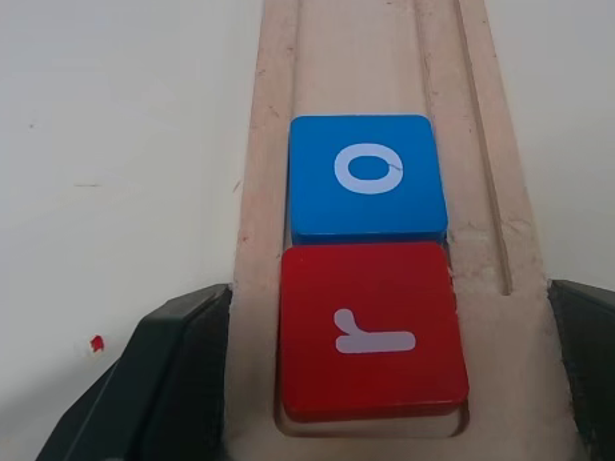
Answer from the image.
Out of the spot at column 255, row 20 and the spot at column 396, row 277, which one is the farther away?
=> The spot at column 255, row 20
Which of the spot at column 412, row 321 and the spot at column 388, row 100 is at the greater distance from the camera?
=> The spot at column 388, row 100
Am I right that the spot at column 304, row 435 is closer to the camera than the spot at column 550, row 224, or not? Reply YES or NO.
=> YES
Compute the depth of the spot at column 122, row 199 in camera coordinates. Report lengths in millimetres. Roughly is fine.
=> 120 millimetres
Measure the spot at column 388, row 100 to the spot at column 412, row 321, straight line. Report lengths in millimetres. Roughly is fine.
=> 60 millimetres
